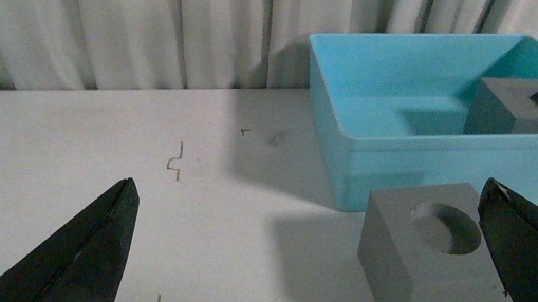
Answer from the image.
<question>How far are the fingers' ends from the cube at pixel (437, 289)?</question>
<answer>230 mm</answer>
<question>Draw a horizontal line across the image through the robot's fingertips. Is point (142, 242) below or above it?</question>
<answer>below</answer>
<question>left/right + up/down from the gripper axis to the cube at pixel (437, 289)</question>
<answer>right by 106 mm; down by 180 mm</answer>
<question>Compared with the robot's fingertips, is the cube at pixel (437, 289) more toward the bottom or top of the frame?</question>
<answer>bottom</answer>
